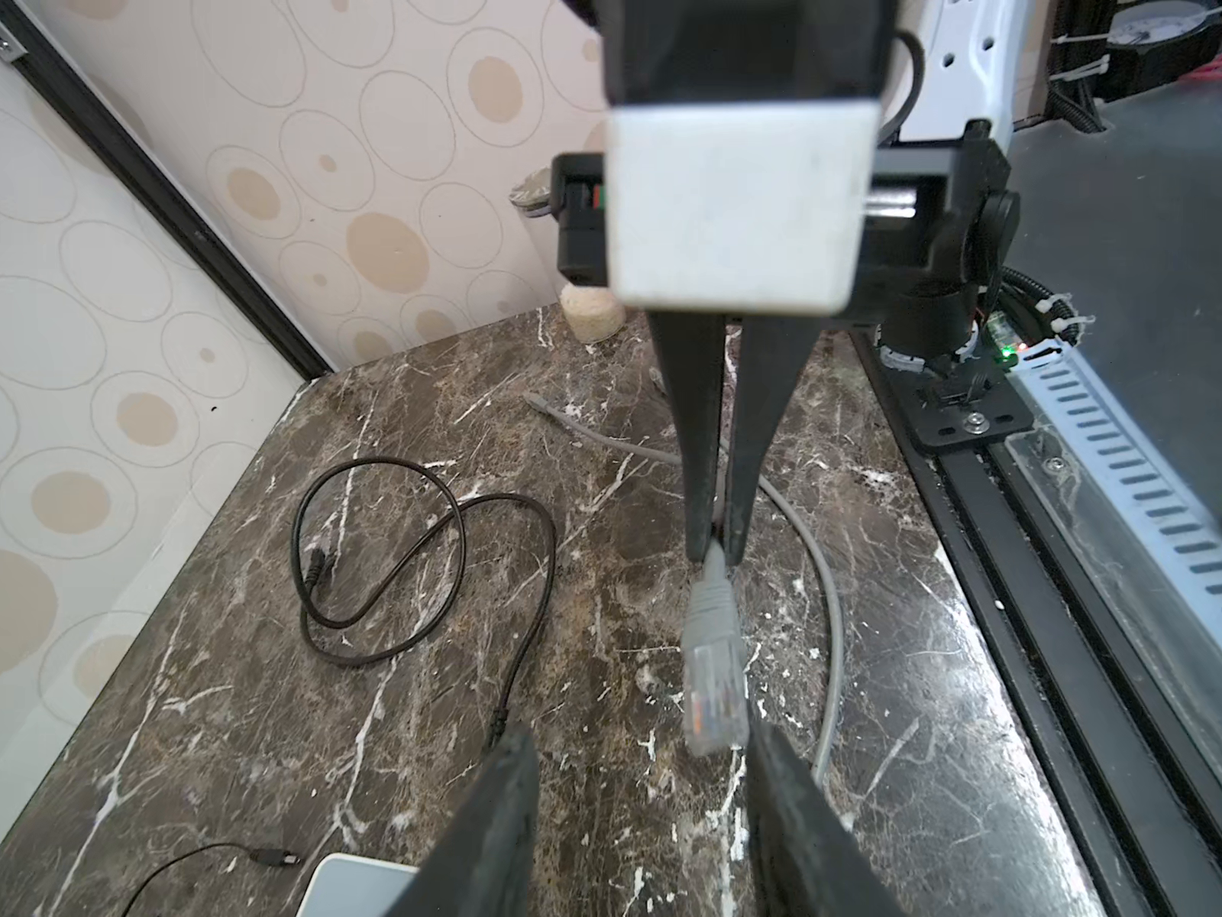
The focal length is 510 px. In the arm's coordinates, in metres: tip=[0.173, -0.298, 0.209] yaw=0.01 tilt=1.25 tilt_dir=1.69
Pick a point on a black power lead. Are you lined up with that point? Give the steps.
Black power lead: pixel (275, 857)
Going straight down, the gripper lands at: (783, 892)
Offset right in the image ~ -0.299 m
Offset up in the image ~ 0.028 m
Image right, in the arm's axes = (cos(yaw), sin(yaw)) = (cos(0.01), sin(0.01)) = (1.000, 0.010)
Image up, in the arm's axes = (-sin(yaw), cos(yaw)) = (-0.010, 1.000)
Move = offset right * image right + offset up * image up = -0.299 * (1.000, 0.010) + 0.028 * (-0.010, 1.000) = (-0.299, 0.025) m
Target = tip + move = (0.173, -0.298) + (-0.299, 0.025) = (-0.126, -0.273) m
Length of the move = sqrt((-0.299)**2 + 0.025**2) = 0.300 m
Lined up (within 0.02 m)? 0.300 >= 0.02, so no
